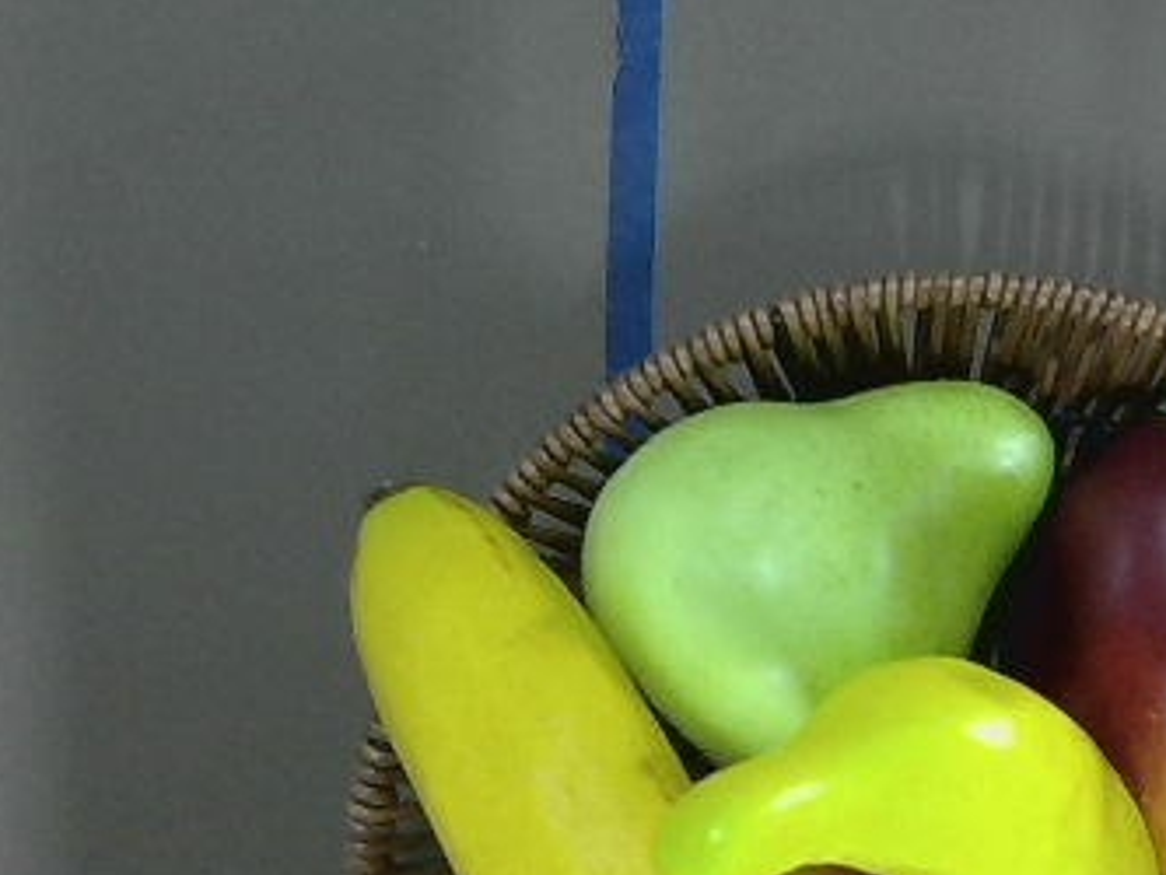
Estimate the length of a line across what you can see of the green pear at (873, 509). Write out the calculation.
True size ≈ 7.8 cm
Opposite edges: (612, 642), (1042, 423)
Size in pixels = √((1042 − 612)² + (642 − 423)²) = 483 px
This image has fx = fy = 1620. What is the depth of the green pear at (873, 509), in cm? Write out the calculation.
Distance from the camera = focal length × true size / size in pixels = 1620 × 7.8 / 483 = 26.2 cm
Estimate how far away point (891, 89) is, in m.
0.337
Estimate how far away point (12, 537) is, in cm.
33.5
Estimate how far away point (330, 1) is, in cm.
33.2
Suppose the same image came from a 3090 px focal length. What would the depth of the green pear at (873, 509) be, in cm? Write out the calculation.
Distance from the camera = focal length × true size / size in pixels = 3090 × 7.8 / 483 = 49.9 cm
